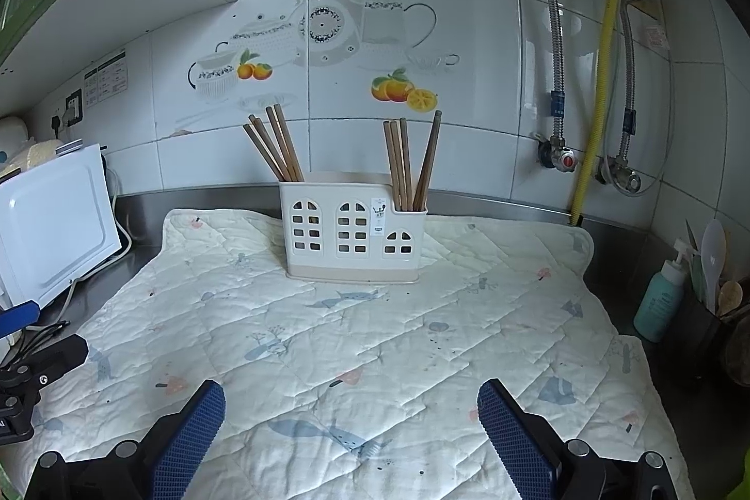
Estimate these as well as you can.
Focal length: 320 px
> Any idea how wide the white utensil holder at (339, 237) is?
18.7 centimeters
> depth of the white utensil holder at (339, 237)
41.6 centimeters
